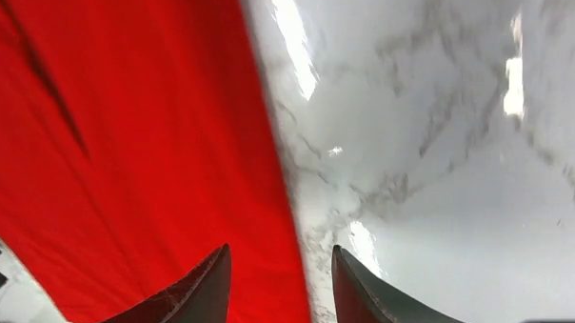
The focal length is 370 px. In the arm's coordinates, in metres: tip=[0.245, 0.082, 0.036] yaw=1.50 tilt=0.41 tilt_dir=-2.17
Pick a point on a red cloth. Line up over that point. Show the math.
Red cloth: pixel (130, 160)
Where the gripper would land: (302, 213)
Offset right in the picture ≈ -0.087 m
Offset up in the picture ≈ 0.014 m
Picture right, in the arm's axes = (cos(yaw), sin(yaw)) = (cos(1.50), sin(1.50)) = (0.071, 0.997)
Picture up, in the arm's axes = (-sin(yaw), cos(yaw)) = (-0.997, 0.071)
Move = offset right · picture right + offset up · picture up = -0.087 · (0.071, 0.997) + 0.014 · (-0.997, 0.071) = (-0.020, -0.086) m
Target = tip + move = (0.245, 0.082) + (-0.020, -0.086) = (0.225, -0.004) m
Length of the move = √((-0.020)² + (-0.086)²) = 0.088 m
Already lined up (within 0.02 m)? 0.088 ≥ 0.02, so no
